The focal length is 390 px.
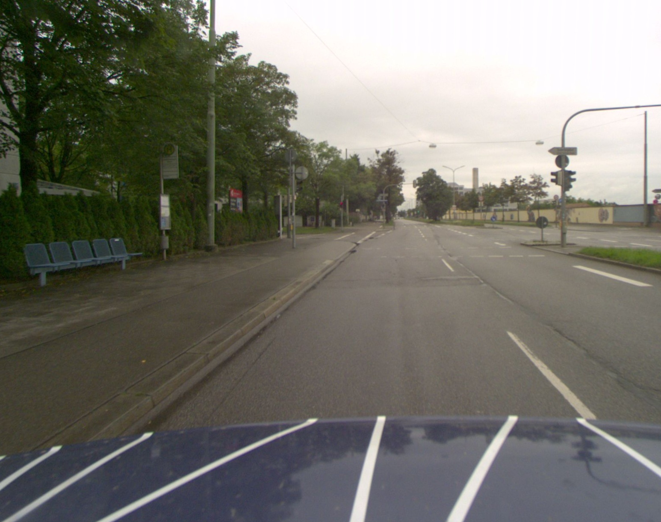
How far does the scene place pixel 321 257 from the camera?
15.5 meters

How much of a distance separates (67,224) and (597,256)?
542 inches

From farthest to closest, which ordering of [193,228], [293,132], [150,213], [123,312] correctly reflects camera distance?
[293,132]
[193,228]
[150,213]
[123,312]

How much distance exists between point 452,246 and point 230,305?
14.0m

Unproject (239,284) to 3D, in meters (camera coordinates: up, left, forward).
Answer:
(-0.50, 2.04, 9.59)

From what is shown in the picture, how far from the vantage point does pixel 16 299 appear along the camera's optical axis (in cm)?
773

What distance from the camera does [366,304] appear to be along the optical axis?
751 cm

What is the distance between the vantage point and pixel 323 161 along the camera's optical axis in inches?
1684

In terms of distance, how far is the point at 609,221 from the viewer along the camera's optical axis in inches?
1609

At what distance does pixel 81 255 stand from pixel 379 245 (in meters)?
14.9

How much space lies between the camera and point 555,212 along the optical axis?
55.8m

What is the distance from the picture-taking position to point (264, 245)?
20.4 meters

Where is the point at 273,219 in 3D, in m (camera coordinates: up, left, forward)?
(2.49, 3.13, 23.32)

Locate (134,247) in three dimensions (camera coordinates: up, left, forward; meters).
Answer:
(0.41, 5.02, 11.08)

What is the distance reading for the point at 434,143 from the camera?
120ft

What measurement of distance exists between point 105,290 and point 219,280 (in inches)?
90.6

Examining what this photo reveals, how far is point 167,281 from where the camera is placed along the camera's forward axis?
9758 millimetres

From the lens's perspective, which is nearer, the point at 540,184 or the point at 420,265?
the point at 420,265

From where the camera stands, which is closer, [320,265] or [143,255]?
[143,255]

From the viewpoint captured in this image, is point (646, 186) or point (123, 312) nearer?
point (123, 312)

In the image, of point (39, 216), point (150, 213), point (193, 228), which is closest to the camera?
point (39, 216)

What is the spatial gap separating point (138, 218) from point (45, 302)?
4.18 meters

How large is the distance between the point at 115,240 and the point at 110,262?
749mm
